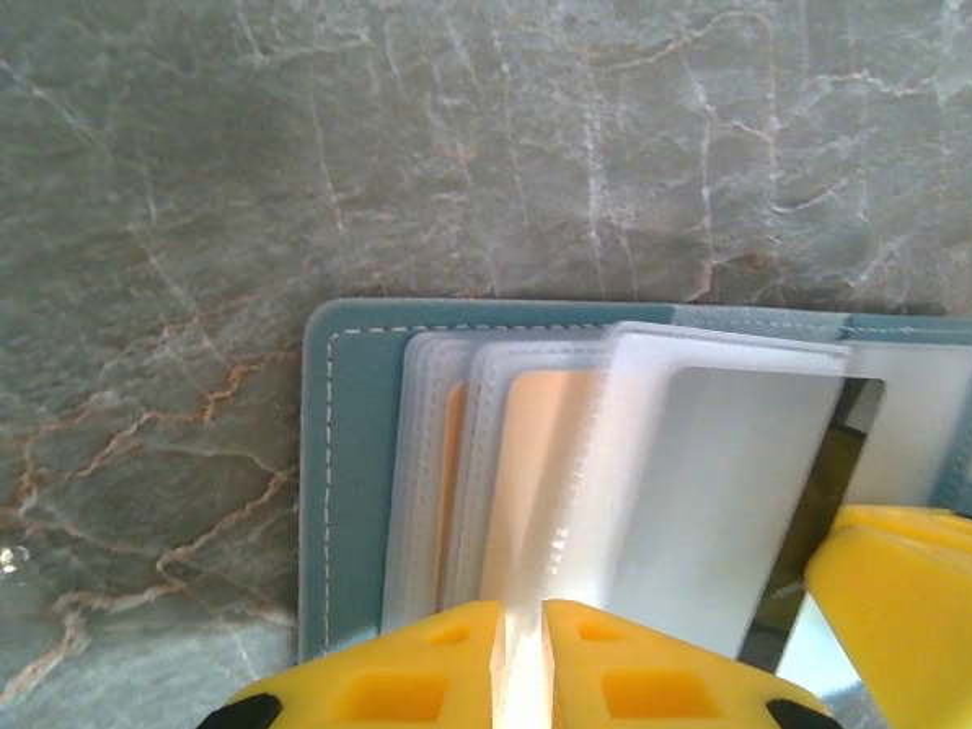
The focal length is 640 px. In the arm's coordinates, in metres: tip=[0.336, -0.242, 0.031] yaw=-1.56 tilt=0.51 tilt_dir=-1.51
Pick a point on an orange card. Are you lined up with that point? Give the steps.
Orange card: at (547, 441)
Spot straight below the gripper: (503, 605)
Offset right in the image ≈ 0.008 m
Offset up in the image ≈ 0.026 m
Image right, in the arm's axes = (cos(yaw), sin(yaw)) = (cos(-1.56), sin(-1.56)) = (0.011, -1.000)
Image up, in the arm's axes = (-sin(yaw), cos(yaw)) = (1.000, 0.011)
Move = offset right · image right + offset up · image up = 0.008 · (0.011, -1.000) + 0.026 · (1.000, 0.011) = (0.026, -0.008) m
Target = tip + move = (0.336, -0.242) + (0.026, -0.008) = (0.362, -0.250) m
Distance to move = √(0.026² + (-0.008)²) = 0.027 m
Lined up (within 0.02 m)? 0.027 ≥ 0.02, so no
